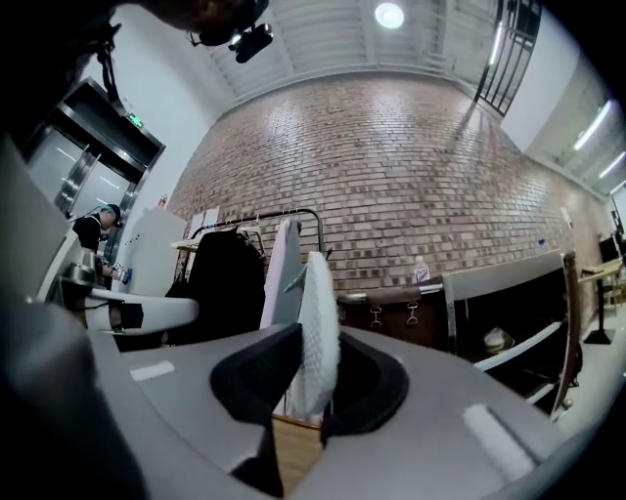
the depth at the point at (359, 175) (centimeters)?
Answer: About 105.4 centimeters
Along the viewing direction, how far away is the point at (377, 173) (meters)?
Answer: About 1.027 meters
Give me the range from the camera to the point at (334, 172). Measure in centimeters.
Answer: About 111.7 centimeters
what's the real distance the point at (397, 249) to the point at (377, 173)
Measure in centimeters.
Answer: About 62.9 centimeters
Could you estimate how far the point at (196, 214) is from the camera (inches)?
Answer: About 55.6 inches
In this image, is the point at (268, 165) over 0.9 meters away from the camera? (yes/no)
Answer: Yes
